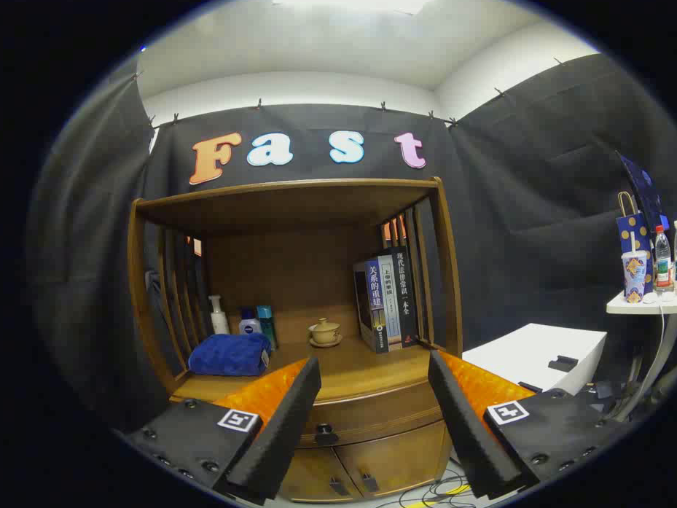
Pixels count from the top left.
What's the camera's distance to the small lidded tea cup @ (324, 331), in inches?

23.5 in.

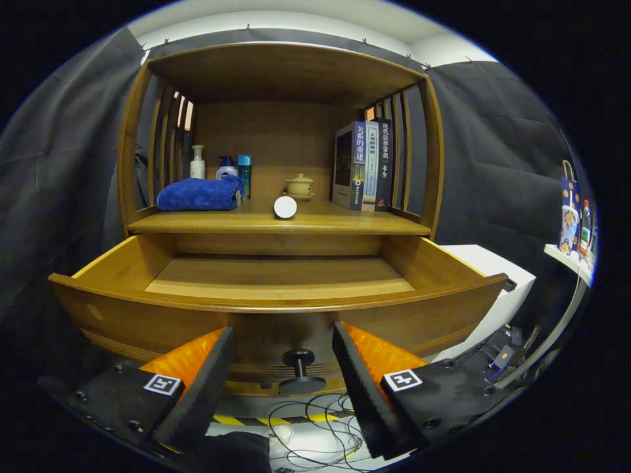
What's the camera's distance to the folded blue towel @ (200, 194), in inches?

15.0 in.

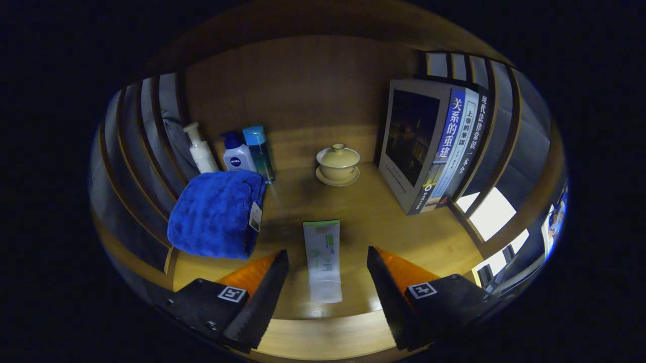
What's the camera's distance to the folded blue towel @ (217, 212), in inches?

8.3 in.

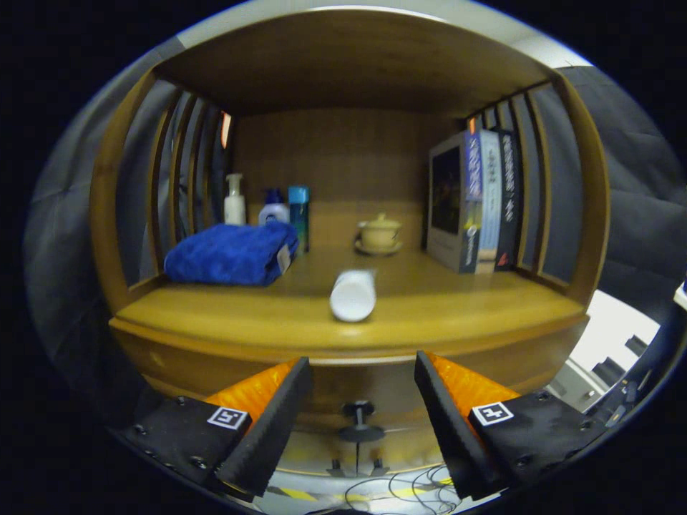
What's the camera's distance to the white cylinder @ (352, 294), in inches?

7.6 in.

